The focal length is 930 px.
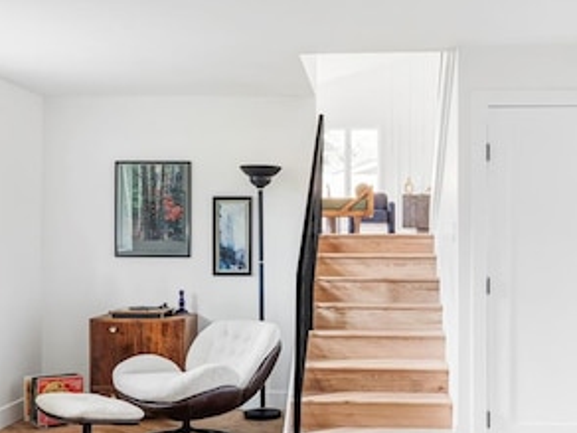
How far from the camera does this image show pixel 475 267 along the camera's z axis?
5230 mm

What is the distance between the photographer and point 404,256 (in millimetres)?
6879

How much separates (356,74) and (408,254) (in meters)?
3.73

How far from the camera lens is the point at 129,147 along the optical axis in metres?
7.07

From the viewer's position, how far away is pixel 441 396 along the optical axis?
18.2ft

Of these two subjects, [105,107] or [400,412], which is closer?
[400,412]

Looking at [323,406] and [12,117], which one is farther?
[12,117]

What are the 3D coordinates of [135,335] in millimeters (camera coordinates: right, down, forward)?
(-1075, 831, 6475)

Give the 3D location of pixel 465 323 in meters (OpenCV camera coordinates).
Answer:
(0.99, 0.60, 5.25)

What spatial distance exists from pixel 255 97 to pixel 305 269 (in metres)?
1.91

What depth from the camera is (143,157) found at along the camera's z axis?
23.2ft

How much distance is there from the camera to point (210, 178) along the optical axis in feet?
23.1

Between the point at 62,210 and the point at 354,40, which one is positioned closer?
the point at 354,40

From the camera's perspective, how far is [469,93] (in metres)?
5.27

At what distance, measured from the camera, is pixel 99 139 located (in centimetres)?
706

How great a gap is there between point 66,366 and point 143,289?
0.84m

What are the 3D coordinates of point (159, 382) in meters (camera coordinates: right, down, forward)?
(-0.78, 0.99, 5.53)

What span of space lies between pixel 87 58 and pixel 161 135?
162 cm

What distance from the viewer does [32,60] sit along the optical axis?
18.2 ft

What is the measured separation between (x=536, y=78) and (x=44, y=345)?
13.5ft

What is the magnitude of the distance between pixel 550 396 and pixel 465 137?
5.00 ft
